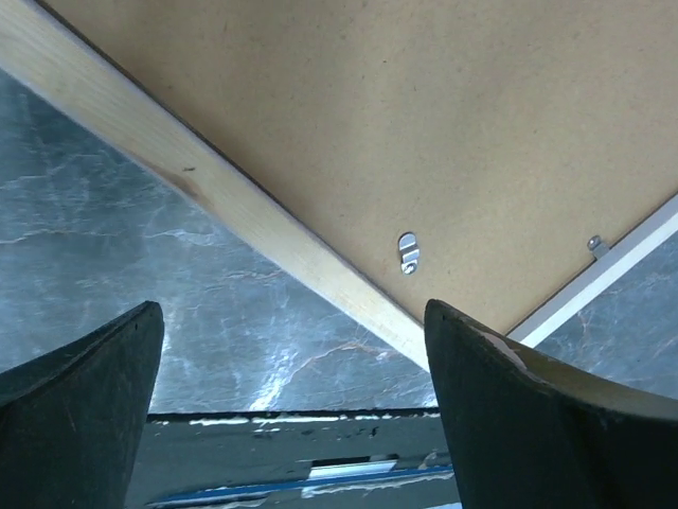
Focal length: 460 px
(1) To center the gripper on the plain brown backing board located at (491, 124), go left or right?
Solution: right
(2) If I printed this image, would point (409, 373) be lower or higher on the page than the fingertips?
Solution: lower
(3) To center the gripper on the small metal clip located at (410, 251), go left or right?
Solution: right
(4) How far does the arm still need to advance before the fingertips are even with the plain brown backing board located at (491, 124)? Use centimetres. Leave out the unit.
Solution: 7.3
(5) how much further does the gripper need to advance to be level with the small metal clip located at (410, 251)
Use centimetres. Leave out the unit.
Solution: 4.9
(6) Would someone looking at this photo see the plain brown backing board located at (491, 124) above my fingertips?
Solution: yes
